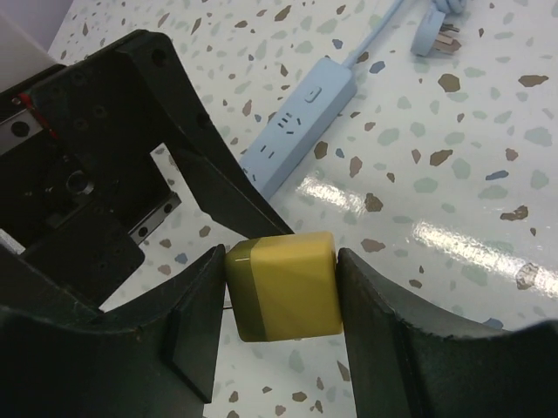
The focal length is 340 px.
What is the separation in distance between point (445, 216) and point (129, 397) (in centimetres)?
27.4

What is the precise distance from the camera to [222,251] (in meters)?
0.141

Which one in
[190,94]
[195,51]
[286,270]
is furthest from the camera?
[195,51]

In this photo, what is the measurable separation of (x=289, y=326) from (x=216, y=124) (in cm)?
32.5

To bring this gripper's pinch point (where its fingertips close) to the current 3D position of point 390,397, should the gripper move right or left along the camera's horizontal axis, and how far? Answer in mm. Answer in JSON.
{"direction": "right", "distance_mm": 25}

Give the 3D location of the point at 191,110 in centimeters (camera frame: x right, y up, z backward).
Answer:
(-4.3, 4.7, -15.5)

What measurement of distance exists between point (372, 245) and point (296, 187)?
0.096m

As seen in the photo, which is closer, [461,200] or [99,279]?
[99,279]

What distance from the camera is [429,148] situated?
0.300 m

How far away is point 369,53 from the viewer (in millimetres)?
346

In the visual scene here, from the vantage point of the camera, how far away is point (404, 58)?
0.328 meters

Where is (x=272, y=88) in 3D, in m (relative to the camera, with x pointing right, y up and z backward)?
(-0.015, 0.143, -0.388)

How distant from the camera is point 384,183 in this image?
12.21 inches

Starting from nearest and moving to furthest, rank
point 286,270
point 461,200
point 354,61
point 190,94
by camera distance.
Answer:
1. point 286,270
2. point 190,94
3. point 461,200
4. point 354,61

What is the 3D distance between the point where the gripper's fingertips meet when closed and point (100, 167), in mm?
90

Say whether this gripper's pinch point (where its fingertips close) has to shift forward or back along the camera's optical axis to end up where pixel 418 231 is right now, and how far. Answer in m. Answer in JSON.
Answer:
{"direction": "forward", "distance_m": 0.139}

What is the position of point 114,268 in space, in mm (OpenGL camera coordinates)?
(-87, -28, -173)

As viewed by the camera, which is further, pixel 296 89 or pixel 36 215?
pixel 296 89

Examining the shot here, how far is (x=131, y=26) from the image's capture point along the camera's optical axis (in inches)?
21.04

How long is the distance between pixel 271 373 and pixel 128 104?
0.260 metres

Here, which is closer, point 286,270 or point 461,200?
point 286,270

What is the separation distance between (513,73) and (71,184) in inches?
13.10

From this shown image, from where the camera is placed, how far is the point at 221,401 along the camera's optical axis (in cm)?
33.0

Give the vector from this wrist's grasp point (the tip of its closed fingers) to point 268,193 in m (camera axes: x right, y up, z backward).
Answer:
(-0.016, 0.039, -0.196)

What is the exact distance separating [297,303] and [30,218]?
11.6 centimetres

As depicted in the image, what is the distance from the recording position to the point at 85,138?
0.470 feet

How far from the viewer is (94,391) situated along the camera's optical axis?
5.4 centimetres
